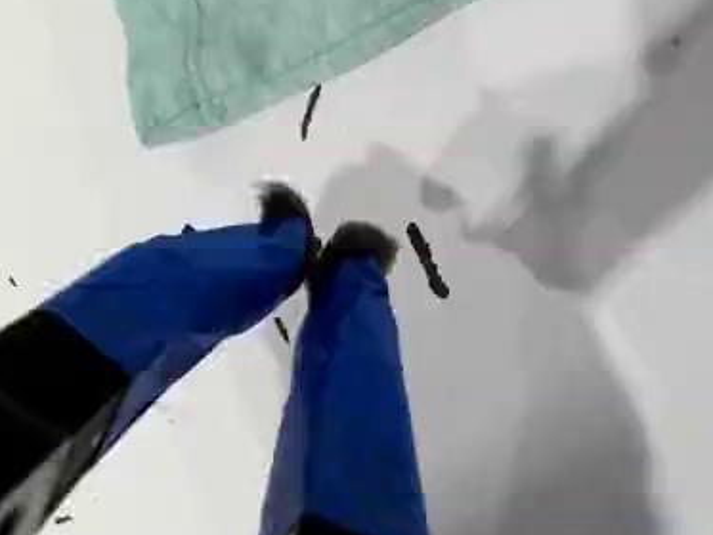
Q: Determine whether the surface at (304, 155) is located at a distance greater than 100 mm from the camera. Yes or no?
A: Yes.
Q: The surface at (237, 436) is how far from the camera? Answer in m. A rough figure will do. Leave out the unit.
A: 0.19
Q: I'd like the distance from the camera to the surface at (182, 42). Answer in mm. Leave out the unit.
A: 187
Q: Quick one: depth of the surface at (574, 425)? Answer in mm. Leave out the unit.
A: 155
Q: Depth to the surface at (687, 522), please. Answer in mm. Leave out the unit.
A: 147
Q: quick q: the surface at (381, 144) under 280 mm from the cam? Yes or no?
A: Yes.
